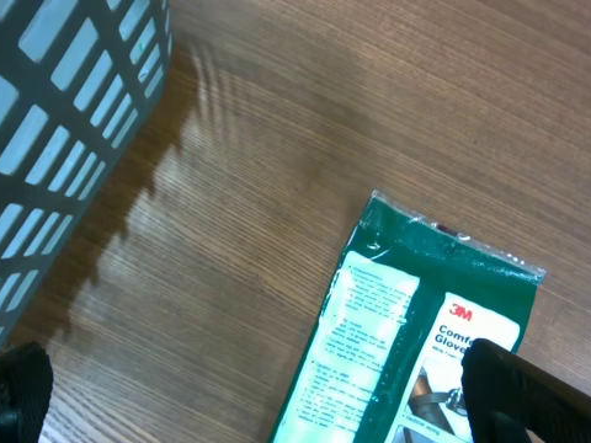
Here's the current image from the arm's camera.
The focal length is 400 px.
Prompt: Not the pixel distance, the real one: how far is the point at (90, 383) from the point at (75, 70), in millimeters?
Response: 208 millimeters.

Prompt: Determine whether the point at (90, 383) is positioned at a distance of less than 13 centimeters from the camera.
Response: Nope.

